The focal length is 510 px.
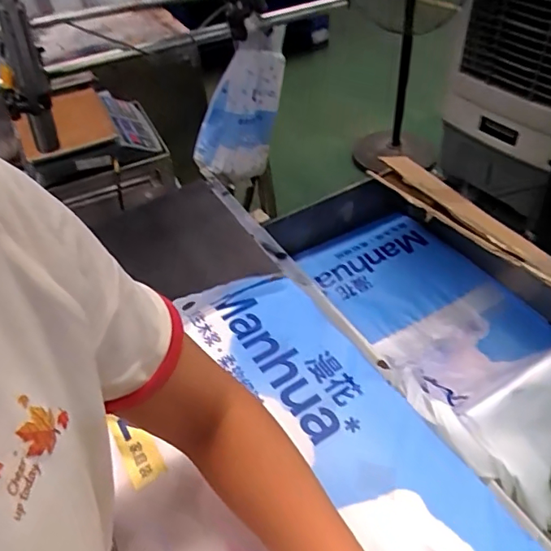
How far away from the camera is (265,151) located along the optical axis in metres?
1.13

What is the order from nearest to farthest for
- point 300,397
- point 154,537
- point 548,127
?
1. point 154,537
2. point 300,397
3. point 548,127

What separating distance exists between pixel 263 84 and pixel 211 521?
2.670 ft

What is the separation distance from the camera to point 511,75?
7.116 ft

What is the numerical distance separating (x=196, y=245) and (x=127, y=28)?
53.82 inches

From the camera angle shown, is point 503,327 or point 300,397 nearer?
point 300,397

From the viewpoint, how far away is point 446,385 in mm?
818

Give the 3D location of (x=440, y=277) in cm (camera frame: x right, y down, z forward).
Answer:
(32.5, 0.4, 101.0)

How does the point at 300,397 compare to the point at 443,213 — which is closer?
the point at 300,397

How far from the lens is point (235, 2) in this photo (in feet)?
2.93

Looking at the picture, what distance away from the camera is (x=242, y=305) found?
654mm

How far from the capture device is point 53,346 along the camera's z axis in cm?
27.8

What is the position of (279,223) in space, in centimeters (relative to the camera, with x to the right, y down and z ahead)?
(0.9, -9.9, 98.9)

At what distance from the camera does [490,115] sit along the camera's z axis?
2.10 meters

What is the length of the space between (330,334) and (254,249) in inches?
13.83

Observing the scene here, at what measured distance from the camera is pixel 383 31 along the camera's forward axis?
221.6 centimetres

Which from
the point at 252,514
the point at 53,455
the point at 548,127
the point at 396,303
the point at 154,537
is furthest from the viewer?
the point at 548,127

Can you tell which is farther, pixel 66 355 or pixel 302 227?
pixel 302 227

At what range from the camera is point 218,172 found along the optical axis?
109.9cm

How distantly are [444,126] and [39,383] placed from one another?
2.42m

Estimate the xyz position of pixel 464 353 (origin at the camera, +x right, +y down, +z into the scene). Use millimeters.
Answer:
(325, 133, 884)

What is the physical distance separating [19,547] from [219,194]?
2.802 ft

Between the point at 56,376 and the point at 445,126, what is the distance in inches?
94.91
